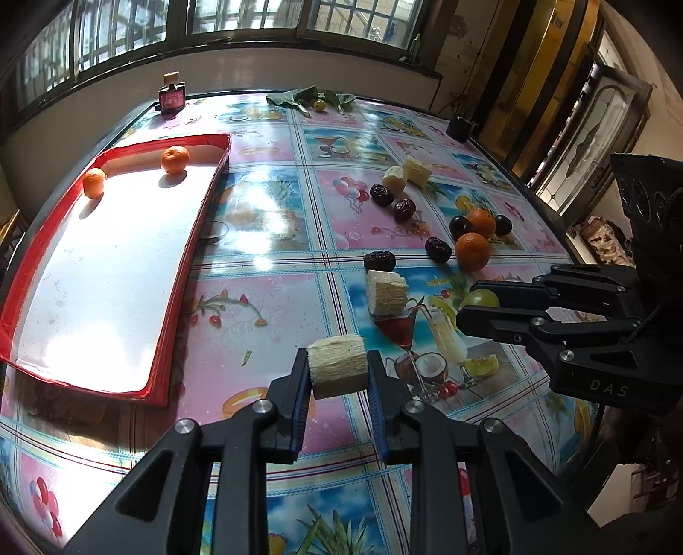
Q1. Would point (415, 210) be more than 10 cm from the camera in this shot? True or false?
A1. True.

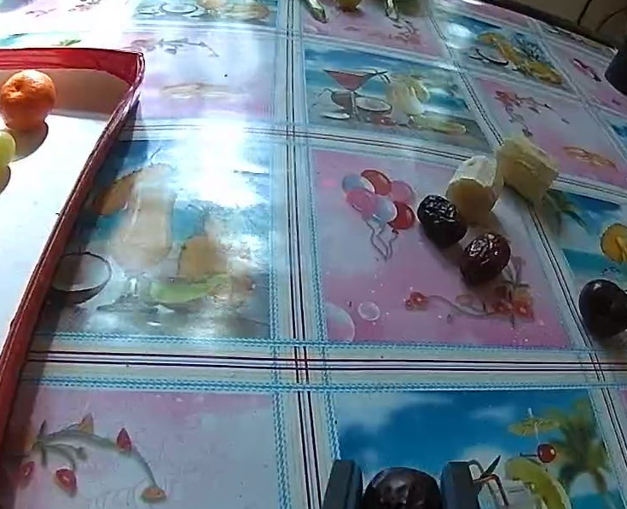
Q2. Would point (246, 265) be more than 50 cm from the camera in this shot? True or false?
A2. False.

